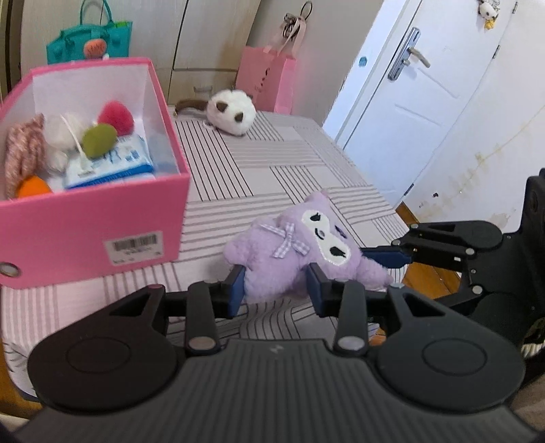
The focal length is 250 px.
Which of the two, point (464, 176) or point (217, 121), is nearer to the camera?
point (217, 121)

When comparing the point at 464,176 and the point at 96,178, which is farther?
the point at 464,176

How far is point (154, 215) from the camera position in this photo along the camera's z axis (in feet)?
0.561

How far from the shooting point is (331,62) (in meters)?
0.712

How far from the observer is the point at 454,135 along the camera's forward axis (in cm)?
119.9

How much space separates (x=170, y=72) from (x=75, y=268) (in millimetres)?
1085

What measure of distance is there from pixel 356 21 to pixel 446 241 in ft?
2.423

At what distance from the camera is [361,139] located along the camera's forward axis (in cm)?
92.5

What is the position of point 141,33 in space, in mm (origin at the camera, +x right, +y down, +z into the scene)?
(-539, -711, 730)

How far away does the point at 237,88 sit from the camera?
3.327ft

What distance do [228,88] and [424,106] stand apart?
97.1 cm

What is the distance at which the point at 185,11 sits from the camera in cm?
76.4

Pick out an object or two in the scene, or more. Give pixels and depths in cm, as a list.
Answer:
- pink box (89, 218): 13.7 cm
- white door (415, 102): 88.0 cm
- purple plush toy (300, 252): 16.3 cm
- pink gift bag (266, 81): 88.0 cm

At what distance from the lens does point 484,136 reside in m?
1.041

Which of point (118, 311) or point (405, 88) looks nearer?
point (118, 311)

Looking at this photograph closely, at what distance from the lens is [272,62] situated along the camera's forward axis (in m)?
0.842

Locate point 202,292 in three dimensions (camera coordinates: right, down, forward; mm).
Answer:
(-30, 33, 97)

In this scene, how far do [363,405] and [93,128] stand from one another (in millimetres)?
349
